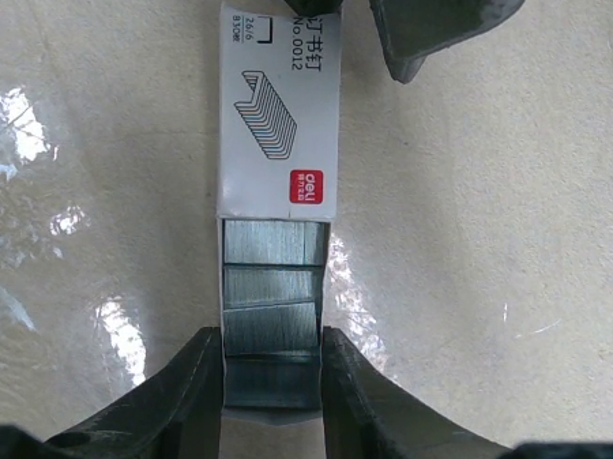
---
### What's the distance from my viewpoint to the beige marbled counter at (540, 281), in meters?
The depth is 0.166 m.

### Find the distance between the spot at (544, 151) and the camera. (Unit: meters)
Approximately 0.166 m.

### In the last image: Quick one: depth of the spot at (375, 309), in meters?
Roughly 0.157 m from the viewpoint.

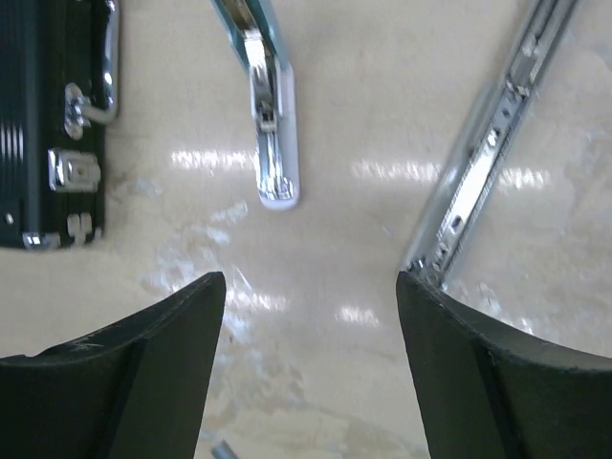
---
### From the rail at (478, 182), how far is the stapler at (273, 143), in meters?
0.135 m or so.

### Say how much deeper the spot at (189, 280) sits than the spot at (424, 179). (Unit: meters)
Depth difference is 0.042 m.

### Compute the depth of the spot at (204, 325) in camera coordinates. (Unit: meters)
Estimated at 0.121 m.

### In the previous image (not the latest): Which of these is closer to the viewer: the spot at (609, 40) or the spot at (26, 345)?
The spot at (26, 345) is the nearer one.

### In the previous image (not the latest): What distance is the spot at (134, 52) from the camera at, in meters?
The camera is 0.147 m from the spot at (134, 52).

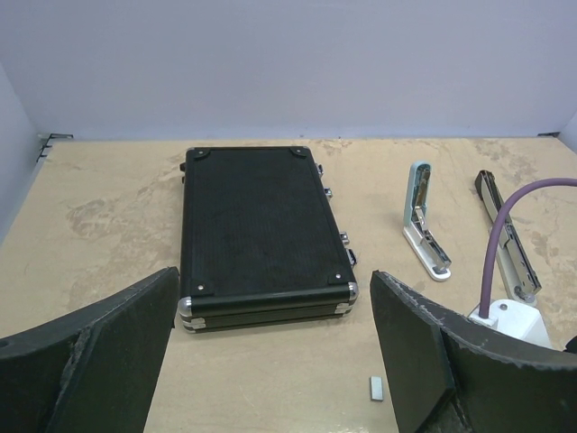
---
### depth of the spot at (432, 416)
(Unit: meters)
Somewhere near 0.085 m.

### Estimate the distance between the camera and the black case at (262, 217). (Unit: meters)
It's roughly 0.470 m from the lens.

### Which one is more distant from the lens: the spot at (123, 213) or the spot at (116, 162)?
That's the spot at (116, 162).

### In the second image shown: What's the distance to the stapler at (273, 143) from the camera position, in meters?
0.257 m from the camera.

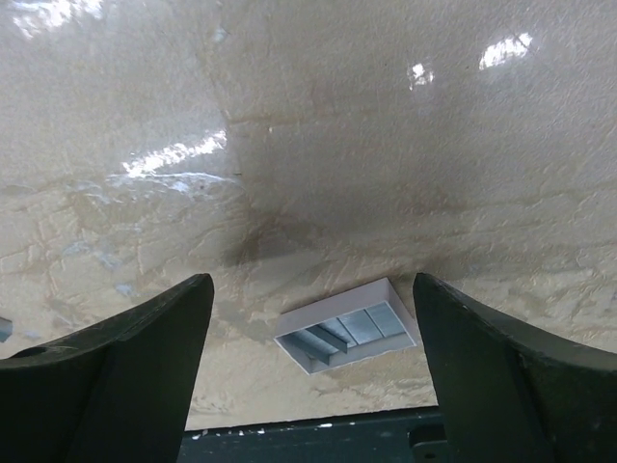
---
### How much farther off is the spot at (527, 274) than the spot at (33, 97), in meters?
Just about 0.024 m.

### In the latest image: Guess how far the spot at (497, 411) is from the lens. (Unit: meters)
Its depth is about 0.082 m.

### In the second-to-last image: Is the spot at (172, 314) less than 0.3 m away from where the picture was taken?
yes

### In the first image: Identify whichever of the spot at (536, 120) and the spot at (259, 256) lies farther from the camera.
The spot at (536, 120) is the farther one.

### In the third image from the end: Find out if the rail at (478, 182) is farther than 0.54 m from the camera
no

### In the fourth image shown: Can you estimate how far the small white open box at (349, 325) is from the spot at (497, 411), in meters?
Somewhere around 0.085 m.

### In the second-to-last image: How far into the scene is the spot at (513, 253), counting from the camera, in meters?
I'd estimate 0.527 m.

